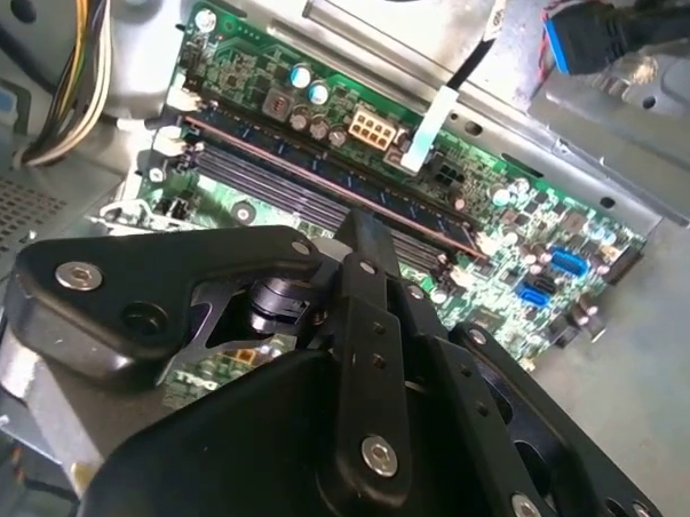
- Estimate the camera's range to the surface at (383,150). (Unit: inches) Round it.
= 8
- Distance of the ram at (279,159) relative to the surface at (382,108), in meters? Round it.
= 0.05
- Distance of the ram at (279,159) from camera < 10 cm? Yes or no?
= no
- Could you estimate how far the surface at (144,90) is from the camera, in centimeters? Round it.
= 20
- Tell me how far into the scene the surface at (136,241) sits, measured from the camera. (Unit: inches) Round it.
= 3
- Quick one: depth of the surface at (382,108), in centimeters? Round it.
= 20
